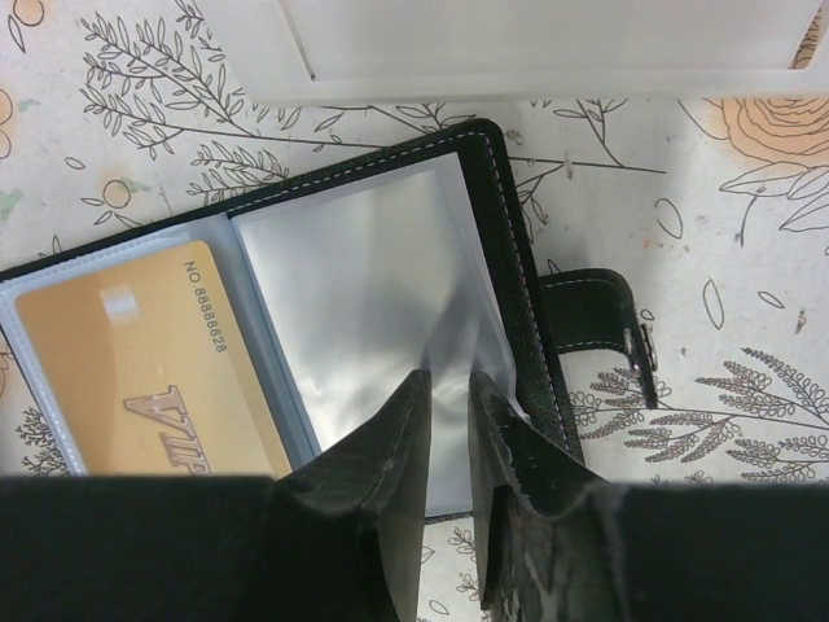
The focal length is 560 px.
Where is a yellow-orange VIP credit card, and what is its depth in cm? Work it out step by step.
Position in the image: (131, 327)
Edge pixels: (64, 417), (245, 350)
Apparent span = sqrt((245 - 64)**2 + (417 - 350)**2) = 193 px
Real span ~ 5.3 cm
Depth = focal length * real span / apparent span = 560 * 5.3 / 193 = 15.4 cm
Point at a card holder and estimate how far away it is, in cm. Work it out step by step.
Position in the image: (374, 268)
Edge pixels: (61, 446), (542, 292)
Apparent span = sqrt((542 - 61)**2 + (446 - 292)**2) = 505 px
Real span ~ 13.6 cm
Depth = focal length * real span / apparent span = 560 * 13.6 / 505 = 15.1 cm
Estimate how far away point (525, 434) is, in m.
0.100
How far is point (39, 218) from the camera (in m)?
0.162
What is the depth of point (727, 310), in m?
0.140
